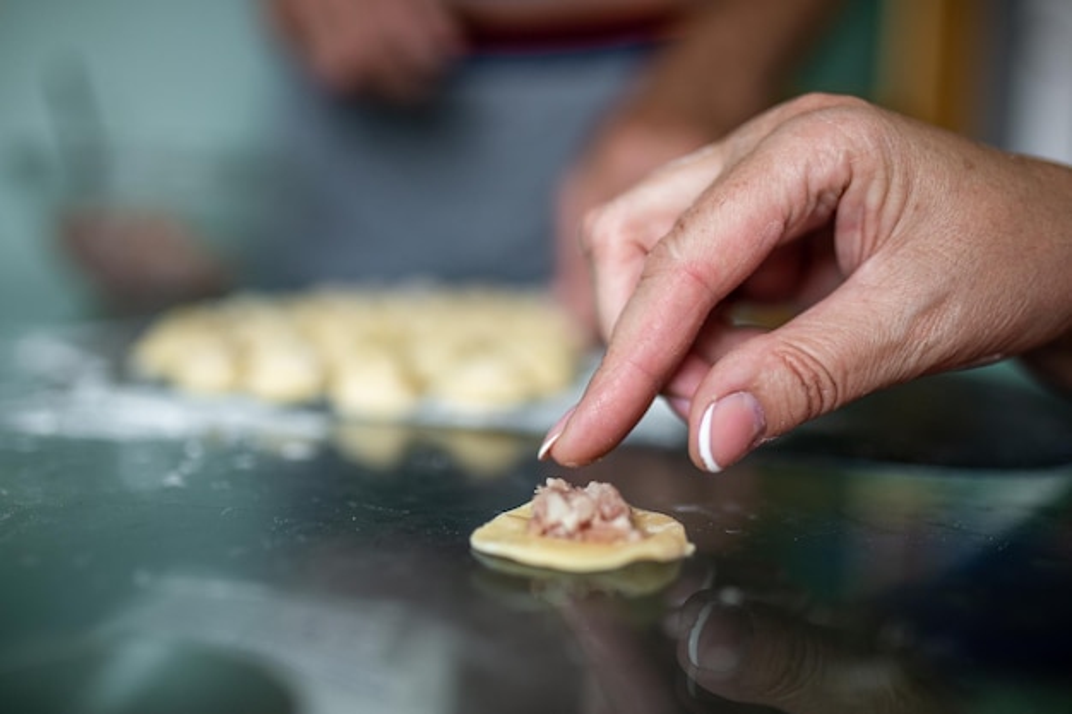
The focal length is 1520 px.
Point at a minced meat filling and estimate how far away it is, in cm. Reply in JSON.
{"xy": [583, 512], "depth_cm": 35.6}
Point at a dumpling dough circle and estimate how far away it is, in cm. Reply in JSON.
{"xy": [579, 552], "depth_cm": 34.7}
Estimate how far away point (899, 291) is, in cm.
34.9
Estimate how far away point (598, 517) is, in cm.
35.7
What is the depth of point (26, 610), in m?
0.327
